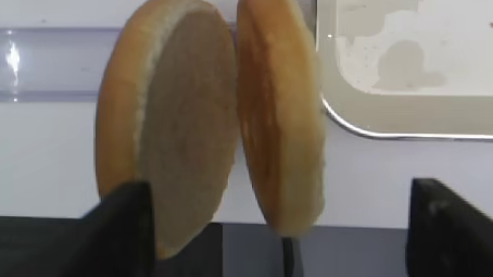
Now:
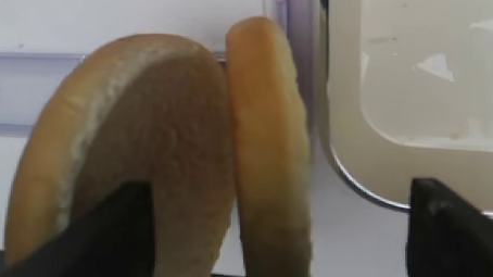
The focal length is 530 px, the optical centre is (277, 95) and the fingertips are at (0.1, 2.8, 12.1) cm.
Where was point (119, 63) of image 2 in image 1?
[169, 7]
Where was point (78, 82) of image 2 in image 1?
[143, 17]
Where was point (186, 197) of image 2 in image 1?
[204, 129]
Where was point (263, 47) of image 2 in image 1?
out of view
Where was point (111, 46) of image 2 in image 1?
out of view
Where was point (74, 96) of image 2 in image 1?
[142, 26]
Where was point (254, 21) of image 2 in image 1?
out of view
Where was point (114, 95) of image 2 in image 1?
[170, 28]
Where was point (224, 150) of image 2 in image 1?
[229, 100]
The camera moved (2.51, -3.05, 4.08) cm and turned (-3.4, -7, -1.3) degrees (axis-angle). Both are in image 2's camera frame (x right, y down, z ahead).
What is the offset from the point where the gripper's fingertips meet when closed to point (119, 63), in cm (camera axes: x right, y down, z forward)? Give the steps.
Match in image 1: (169, 7)
Lens distortion: small
With the camera's turn undone = (169, 7) rotated by (3.4, 7, 1.3) degrees = (237, -26)
Shift in x = 237 - 119 = 118 px
Pixels from centre = 237 - 277 = -40 px
Depth = (focal length · move right - pixels from centre · move ahead) / shift = (530 · 2.51 - (-40) · 4.08) / 118 = (1330.3 - (-163.2)) / 118 = 1493.5 / 118 = 12.7 cm
Right of the camera = (x - centre x) · depth / focal length = (119 - 277) · 12.7 / 530 = -3.8 cm
Down from the camera = (y - centre y) · depth / focal length = (63 - 95) · 12.7 / 530 = -0.8 cm
Offset = (right, down, depth) - fingertips = (-3.8, -0.8, 12.7) - (0.1, 2.8, 12.1) = (-3.9, -3.6, 0.6) cm
Would closing now pinch that exact spot? no
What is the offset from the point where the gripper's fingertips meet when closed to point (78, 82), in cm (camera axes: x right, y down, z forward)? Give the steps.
Match in image 1: (143, 17)
Lens distortion: small
With the camera's turn undone = (143, 17) rotated by (3.4, 7, 1.3) degrees = (211, -16)
Shift in x = 211 - 78 = 133 px
Pixels from centre = 211 - 277 = -66 px
Depth = (focal length · move right - pixels from centre · move ahead) / shift = (530 · 2.51 - (-66) · 4.08) / 133 = (1330.3 - (-269.28)) / 133 = 1599.58 / 133 = 12.0 cm
Right of the camera = (x - centre x) · depth / focal length = (78 - 277) · 12.0 / 530 = -4.5 cm
Down from the camera = (y - centre y) · depth / focal length = (82 - 95) · 12.0 / 530 = -0.3 cm
Offset = (right, down, depth) - fingertips = (-4.5, -0.3, 12.0) - (0.1, 2.8, 12.1) = (-4.6, -3.1, -0.1) cm
Would closing now pinch that exact spot? no
